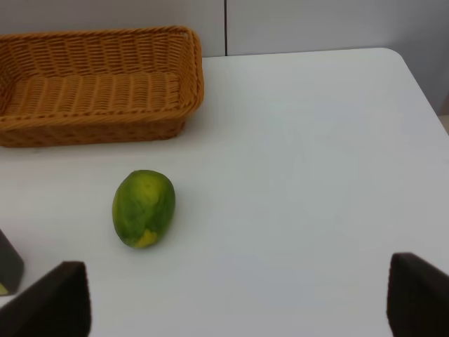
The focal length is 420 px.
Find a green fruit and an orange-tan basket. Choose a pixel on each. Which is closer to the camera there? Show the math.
Green fruit: pixel (144, 208), depth: about 40.7 cm
Orange-tan basket: pixel (98, 84), depth: about 62.3 cm
Comparison: 40.7 < 62.3
Answer: green fruit
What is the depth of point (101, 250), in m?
0.435
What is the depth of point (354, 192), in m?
0.484
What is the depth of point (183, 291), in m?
0.402
